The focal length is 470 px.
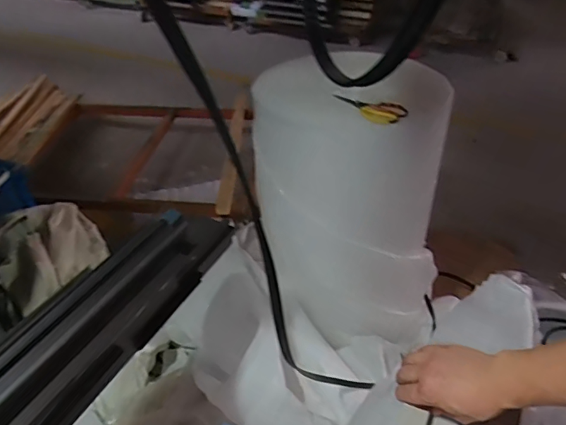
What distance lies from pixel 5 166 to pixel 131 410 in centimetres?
124.2

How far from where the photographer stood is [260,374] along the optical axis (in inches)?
46.08

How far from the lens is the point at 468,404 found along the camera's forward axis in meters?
0.558

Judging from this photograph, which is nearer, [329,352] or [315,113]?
[315,113]

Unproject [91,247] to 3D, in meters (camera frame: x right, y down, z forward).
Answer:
(-0.662, 0.122, 1.642)

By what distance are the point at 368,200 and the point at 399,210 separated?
10.5 cm

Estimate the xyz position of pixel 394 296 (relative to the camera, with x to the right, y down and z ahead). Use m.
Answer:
(0.348, 0.263, 1.480)

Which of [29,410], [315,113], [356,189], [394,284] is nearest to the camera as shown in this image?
[29,410]

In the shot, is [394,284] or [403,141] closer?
[403,141]

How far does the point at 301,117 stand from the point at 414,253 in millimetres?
540

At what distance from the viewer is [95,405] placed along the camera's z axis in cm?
130.2

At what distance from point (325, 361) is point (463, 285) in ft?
3.062

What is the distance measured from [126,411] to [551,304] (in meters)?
1.642

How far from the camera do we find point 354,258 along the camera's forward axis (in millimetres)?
1383

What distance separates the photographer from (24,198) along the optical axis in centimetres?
202.8

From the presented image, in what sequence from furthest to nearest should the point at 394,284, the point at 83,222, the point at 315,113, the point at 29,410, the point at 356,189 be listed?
1. the point at 83,222
2. the point at 394,284
3. the point at 356,189
4. the point at 315,113
5. the point at 29,410

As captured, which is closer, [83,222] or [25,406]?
[25,406]

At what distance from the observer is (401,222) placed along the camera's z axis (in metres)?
1.360

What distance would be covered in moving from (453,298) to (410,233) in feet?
1.573

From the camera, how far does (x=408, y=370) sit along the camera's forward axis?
2.104 feet

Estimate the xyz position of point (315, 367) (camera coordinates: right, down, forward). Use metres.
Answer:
(0.084, 0.401, 1.232)

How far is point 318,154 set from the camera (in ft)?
4.105

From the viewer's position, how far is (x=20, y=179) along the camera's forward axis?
2.012 meters
